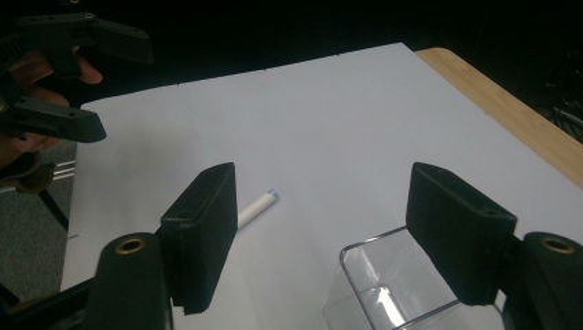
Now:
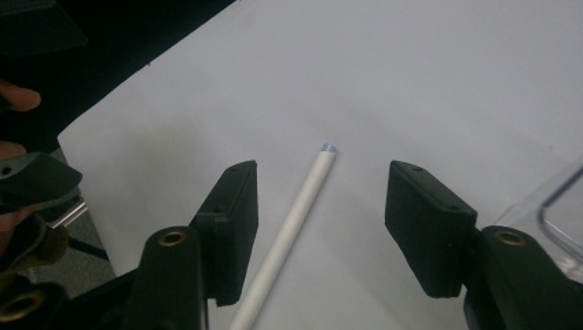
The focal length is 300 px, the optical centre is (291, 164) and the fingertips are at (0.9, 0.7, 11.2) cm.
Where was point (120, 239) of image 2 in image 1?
[91, 214]
